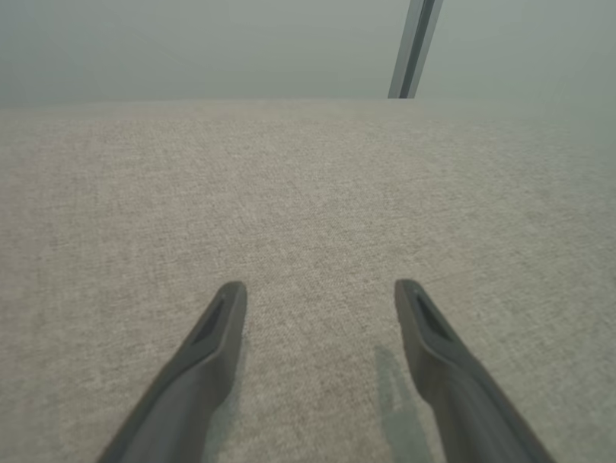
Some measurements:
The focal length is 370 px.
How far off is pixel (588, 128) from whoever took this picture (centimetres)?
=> 36.9
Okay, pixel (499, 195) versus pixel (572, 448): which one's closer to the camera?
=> pixel (572, 448)
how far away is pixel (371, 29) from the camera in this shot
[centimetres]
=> 61.5
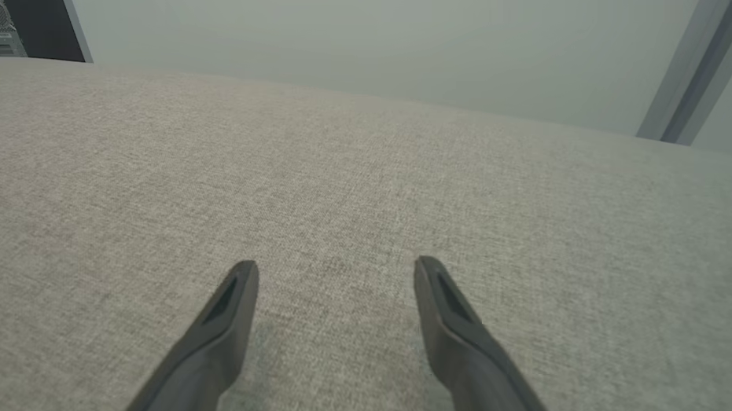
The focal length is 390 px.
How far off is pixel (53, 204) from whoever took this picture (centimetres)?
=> 15.0
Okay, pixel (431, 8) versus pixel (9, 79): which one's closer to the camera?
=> pixel (9, 79)
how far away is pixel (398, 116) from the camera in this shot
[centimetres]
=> 26.1
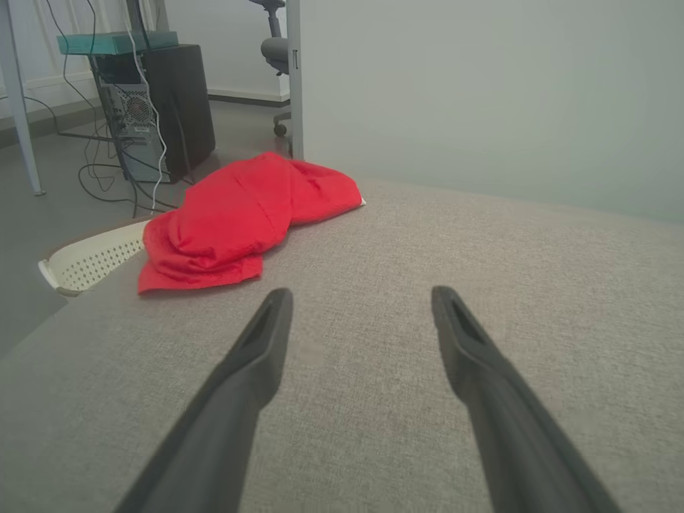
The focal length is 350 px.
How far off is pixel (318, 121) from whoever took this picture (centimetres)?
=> 77.5
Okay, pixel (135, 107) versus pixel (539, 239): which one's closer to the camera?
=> pixel (539, 239)
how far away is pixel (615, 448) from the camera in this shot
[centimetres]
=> 16.9
